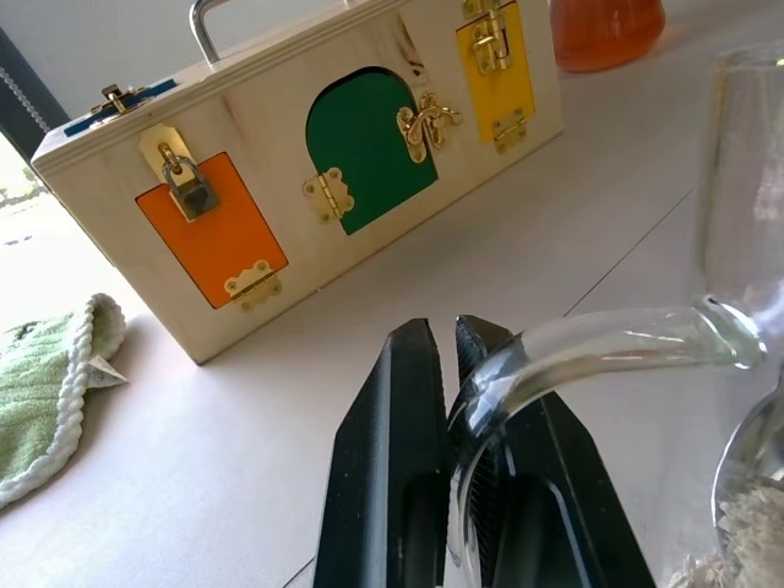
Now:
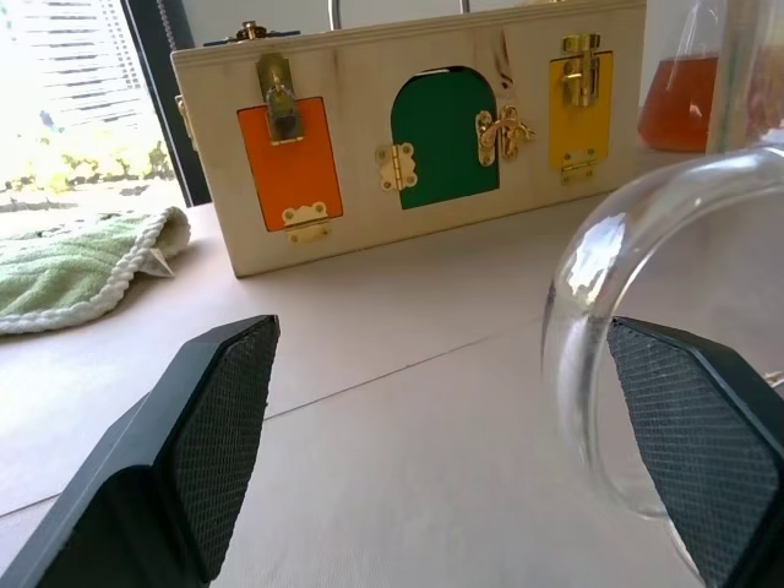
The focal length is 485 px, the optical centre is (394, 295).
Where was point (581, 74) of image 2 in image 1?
[492, 36]
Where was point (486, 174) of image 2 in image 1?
[422, 170]
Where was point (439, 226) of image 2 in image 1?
[389, 237]
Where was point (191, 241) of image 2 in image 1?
[128, 325]
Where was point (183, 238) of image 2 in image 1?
[117, 324]
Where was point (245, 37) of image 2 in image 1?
[113, 110]
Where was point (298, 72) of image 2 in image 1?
[189, 134]
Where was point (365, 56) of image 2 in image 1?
[259, 92]
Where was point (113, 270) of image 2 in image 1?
[58, 404]
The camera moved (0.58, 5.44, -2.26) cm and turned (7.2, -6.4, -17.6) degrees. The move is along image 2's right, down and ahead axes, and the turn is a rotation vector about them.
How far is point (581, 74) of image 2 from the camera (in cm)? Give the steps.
In image 1: (492, 36)
Lens distortion: small
Corrected for the turn = (492, 36) rotated by (-7.2, 6.4, 17.6) degrees = (607, 149)
Parallax in y = 149 − 74 = 75 px
Pixels from centre = 149 − 295 = -146 px
Depth = (focal length × move down − pixels from centre × move ahead) ÷ parallax = (485 × 5.44 − (-146) × (-2.26)) ÷ 75 = (2638.4 − 329.96) ÷ 75 = 2308.44 ÷ 75 = 30.8 cm
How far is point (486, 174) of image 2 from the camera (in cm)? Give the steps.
In image 1: (422, 170)
Lens distortion: small
Corrected for the turn = (422, 170) rotated by (-7.2, 6.4, 17.6) degrees = (502, 253)
Parallax in y = 253 − 174 = 79 px
Pixels from centre = 253 − 295 = -42 px
Depth = (focal length × move down − pixels from centre × move ahead) ÷ parallax = (485 × 5.44 − (-42) × (-2.26)) ÷ 79 = (2638.4 − 94.92) ÷ 79 = 2543.48 ÷ 79 = 32.2 cm
